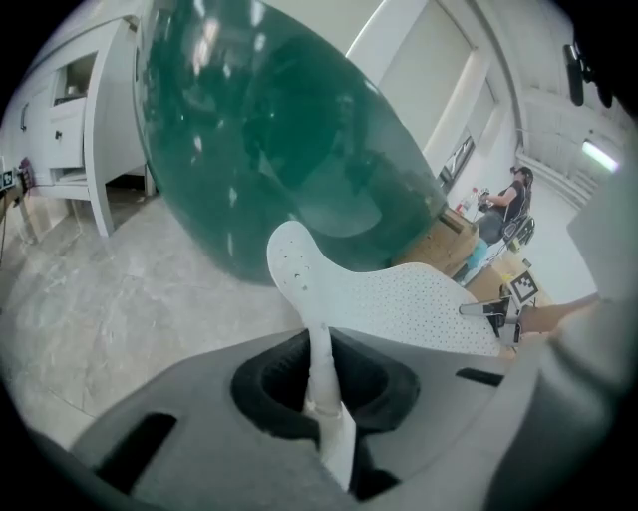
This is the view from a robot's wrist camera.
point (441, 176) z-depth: 153.4cm
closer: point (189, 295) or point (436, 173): point (189, 295)
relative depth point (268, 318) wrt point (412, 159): 13.3cm
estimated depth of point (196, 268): 42.0cm
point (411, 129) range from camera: 94.5cm
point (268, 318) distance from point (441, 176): 241.7cm
